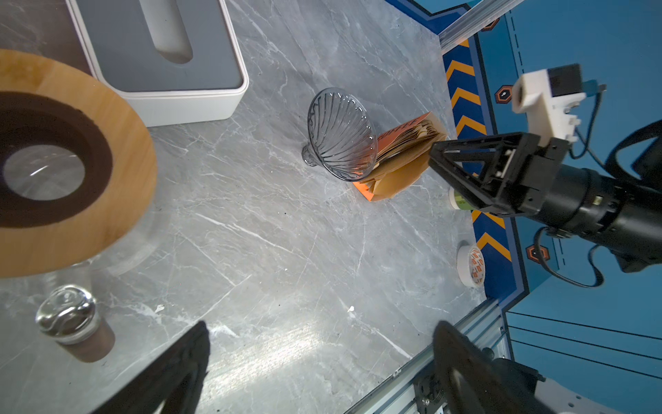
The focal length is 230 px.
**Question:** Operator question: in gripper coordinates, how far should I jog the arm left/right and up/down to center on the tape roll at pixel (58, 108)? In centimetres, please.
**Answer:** 13.1 cm left / 7.5 cm up

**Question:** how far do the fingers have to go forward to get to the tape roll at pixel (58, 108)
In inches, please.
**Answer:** 2.5 in

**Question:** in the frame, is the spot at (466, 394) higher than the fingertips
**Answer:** no

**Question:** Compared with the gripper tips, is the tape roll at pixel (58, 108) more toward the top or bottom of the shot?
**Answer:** top

